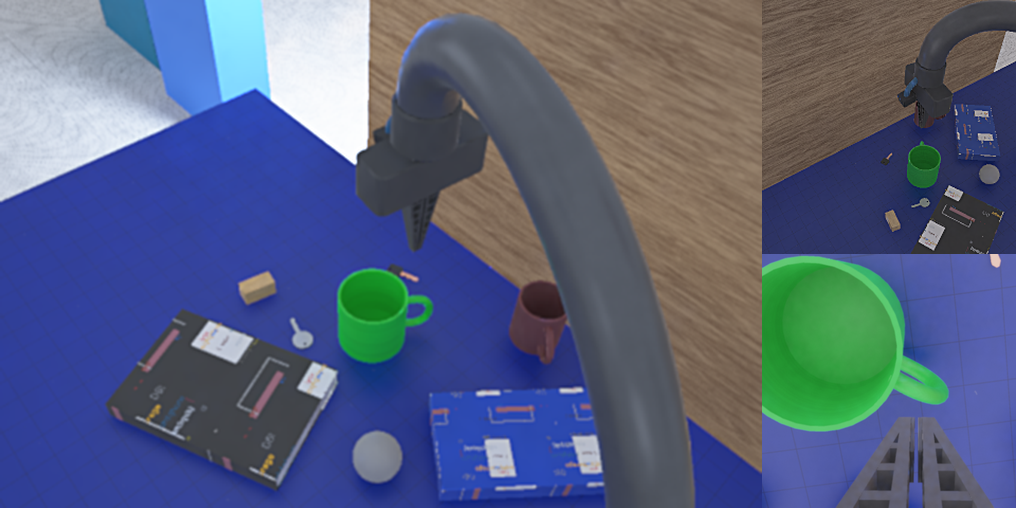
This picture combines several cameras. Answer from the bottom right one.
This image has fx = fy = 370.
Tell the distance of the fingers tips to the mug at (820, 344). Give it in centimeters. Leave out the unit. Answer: 16.9
